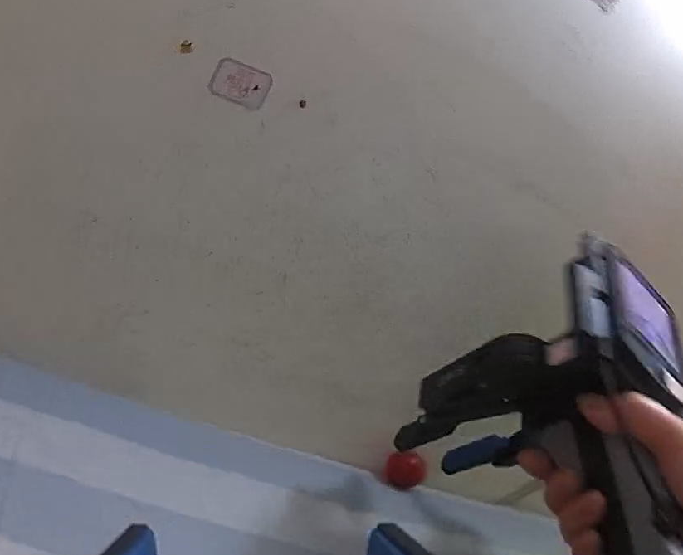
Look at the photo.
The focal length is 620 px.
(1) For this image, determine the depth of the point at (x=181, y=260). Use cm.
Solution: 37.7
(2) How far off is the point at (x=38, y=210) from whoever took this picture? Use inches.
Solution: 13.6
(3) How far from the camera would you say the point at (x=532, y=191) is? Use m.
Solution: 0.416
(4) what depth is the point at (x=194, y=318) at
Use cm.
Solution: 38.9
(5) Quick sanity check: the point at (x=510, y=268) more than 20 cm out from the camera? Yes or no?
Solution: yes
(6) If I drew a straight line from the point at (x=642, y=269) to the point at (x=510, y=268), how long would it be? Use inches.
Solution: 4.9
